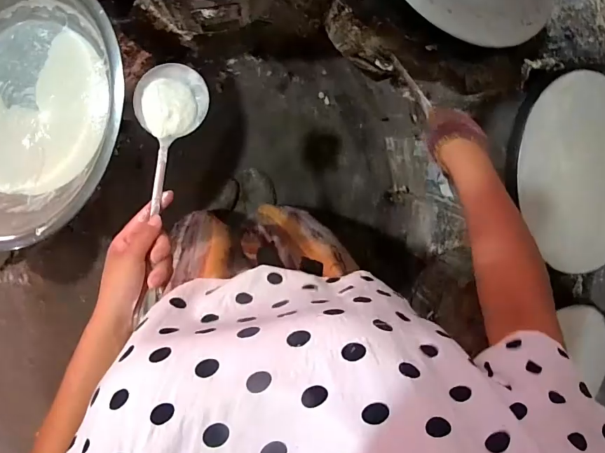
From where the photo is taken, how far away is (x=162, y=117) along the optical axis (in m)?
0.495

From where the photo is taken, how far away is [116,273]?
41.4cm

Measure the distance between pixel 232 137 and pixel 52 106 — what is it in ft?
2.266

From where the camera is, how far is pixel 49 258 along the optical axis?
1343mm

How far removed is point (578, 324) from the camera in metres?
0.690

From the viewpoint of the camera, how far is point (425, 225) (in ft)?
4.049

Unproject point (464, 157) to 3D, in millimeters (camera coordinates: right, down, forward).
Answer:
(193, -81, 482)

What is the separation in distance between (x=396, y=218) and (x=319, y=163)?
0.324 meters

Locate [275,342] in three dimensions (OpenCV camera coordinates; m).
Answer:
(-0.018, 0.082, 0.295)

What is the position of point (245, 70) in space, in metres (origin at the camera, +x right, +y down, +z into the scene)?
(-0.175, -0.493, 1.288)

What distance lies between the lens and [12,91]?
74.7cm

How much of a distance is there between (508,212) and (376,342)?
0.242 m

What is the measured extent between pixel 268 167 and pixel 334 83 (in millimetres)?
363

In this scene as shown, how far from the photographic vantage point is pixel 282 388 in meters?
0.264

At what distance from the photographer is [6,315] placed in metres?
1.408

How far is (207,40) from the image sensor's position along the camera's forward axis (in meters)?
1.179
